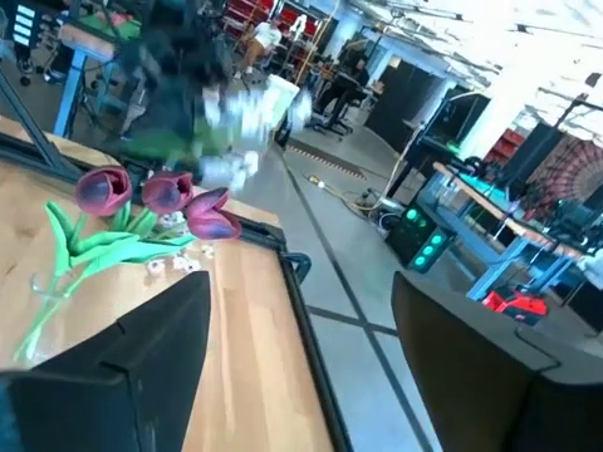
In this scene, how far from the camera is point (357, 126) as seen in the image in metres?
5.742

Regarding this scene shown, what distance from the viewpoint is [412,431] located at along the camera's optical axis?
1.973 m

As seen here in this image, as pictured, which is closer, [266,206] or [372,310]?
[372,310]

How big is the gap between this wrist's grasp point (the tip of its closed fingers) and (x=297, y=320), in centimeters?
68.7

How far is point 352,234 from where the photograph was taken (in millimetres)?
3724

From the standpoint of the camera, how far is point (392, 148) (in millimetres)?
5764

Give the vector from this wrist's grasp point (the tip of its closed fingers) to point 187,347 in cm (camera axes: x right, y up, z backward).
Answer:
(-2.2, -0.7, 3.0)

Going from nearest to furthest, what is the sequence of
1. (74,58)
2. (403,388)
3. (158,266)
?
(158,266) → (74,58) → (403,388)

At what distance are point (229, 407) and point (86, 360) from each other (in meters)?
0.535

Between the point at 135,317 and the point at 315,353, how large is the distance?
0.663 metres

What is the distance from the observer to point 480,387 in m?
0.075

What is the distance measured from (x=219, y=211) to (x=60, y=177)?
0.573 m

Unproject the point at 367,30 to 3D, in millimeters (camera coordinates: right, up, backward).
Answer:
(843, 2536, -5348)

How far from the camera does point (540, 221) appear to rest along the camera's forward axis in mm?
3366

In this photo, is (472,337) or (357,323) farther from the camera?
(357,323)

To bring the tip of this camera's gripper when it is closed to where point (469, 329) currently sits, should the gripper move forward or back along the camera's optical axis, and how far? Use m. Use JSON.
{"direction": "back", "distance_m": 0.032}

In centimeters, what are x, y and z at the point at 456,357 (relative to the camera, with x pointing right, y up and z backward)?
(3.0, -2.5, -8.2)

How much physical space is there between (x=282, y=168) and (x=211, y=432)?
152.46 inches

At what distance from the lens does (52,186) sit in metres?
0.735

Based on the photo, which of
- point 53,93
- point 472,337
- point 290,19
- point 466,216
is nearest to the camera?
point 472,337

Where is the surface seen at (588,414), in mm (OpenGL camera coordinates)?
(36, -24, -55)

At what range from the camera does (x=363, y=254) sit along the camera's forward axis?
349.7 cm

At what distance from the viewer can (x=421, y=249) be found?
363.4 cm

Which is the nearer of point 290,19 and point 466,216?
point 466,216

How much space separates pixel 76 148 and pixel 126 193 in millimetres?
779

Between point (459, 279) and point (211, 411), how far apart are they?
11.816 feet

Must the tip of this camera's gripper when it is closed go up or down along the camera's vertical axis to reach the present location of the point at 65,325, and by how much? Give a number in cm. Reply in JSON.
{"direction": "down", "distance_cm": 11.5}
